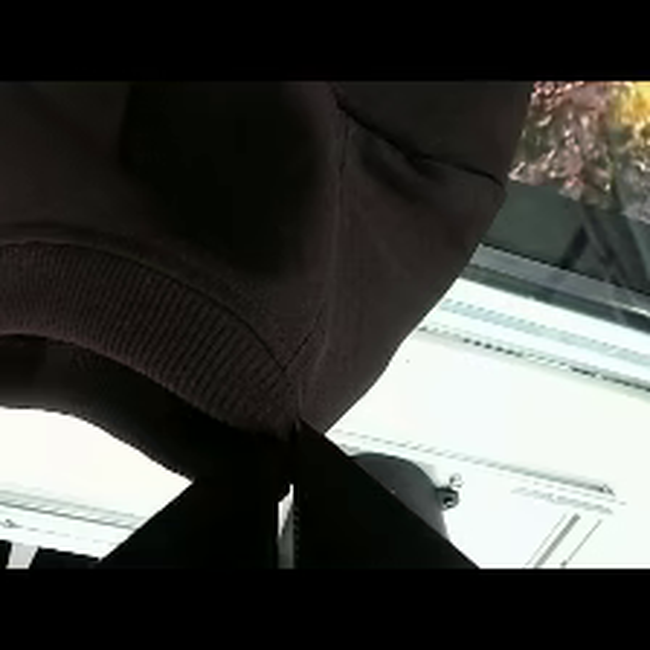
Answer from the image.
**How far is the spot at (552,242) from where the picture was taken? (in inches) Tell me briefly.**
The distance from the camera to the spot at (552,242) is 15.0 in.

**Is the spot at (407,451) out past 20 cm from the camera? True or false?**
true

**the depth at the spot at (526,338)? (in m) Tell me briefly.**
Along the camera's viewing axis, the spot at (526,338) is 0.413 m out.

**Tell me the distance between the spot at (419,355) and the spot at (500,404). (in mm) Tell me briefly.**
A string stretched from the spot at (419,355) to the spot at (500,404) would measure 70 mm.

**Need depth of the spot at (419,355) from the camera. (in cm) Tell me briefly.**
Looking through the camera, the spot at (419,355) is about 42.1 cm away.

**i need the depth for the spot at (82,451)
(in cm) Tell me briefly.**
From the lens, the spot at (82,451) is about 46.8 cm away.

